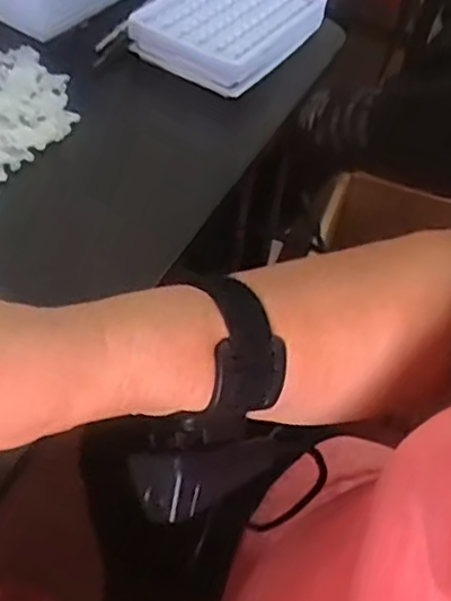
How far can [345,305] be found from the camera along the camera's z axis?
1.062 ft

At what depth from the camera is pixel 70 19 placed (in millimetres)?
571

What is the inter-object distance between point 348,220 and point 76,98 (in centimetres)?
34.6

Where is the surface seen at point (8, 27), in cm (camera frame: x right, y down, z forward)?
(-17.1, -21.2, 57.8)

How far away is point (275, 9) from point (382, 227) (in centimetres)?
27.1

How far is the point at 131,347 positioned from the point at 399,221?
0.56m

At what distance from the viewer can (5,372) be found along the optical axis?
0.23m

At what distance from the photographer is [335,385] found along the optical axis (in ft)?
1.10

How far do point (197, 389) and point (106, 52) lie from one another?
0.35 m

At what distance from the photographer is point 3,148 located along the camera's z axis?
463mm

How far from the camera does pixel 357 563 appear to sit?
27.5 centimetres

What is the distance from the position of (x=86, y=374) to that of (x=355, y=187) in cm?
55.1

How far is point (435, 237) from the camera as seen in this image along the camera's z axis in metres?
0.38

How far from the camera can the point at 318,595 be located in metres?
0.30

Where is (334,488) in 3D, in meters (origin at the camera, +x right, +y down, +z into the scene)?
(0.081, 0.142, 0.531)

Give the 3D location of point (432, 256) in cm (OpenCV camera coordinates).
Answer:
(9.9, -2.0, 36.0)

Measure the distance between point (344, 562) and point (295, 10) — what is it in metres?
0.45

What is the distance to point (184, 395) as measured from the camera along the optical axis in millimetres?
285
